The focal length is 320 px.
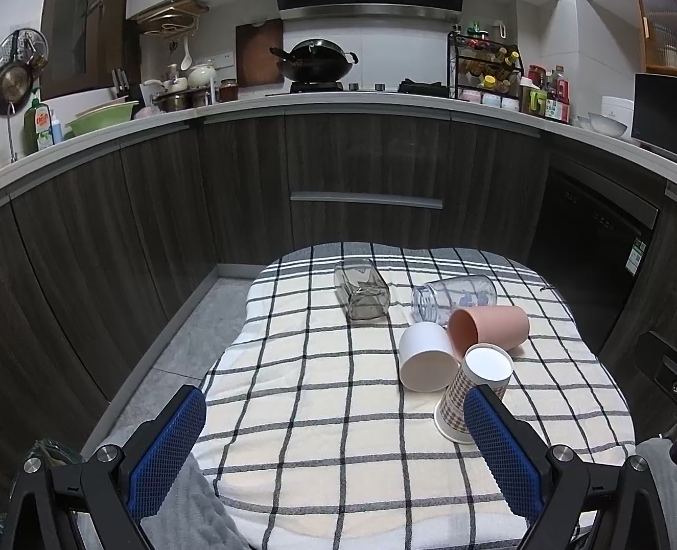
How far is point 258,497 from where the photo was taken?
0.232 meters

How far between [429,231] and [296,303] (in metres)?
0.841

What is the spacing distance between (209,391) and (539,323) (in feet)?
1.672

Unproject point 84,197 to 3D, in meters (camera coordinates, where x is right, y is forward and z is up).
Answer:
(-0.652, 0.599, 0.216)

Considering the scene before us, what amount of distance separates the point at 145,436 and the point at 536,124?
1.258 metres

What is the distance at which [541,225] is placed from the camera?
1018 mm

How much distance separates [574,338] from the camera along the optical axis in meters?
0.406

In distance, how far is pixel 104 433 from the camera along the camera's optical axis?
663mm

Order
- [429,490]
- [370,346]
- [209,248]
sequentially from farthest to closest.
[209,248]
[370,346]
[429,490]

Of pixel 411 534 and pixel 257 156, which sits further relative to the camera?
pixel 257 156

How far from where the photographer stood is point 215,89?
1.342 metres

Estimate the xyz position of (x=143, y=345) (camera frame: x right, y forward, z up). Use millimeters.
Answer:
(-657, 894, -227)

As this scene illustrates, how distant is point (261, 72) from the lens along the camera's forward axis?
4.572 ft

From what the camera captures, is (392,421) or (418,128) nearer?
(392,421)

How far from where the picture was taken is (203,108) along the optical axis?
101.3 cm

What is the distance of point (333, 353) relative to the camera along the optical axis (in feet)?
1.313

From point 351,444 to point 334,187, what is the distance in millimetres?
1005

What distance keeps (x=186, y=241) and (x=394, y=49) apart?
1.348 metres

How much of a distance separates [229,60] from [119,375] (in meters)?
1.614

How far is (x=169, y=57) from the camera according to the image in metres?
1.280

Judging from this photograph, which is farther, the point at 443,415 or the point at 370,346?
the point at 370,346

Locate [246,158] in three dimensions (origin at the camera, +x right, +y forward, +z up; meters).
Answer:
(-0.355, 1.132, 0.460)

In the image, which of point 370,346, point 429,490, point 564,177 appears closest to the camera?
point 429,490
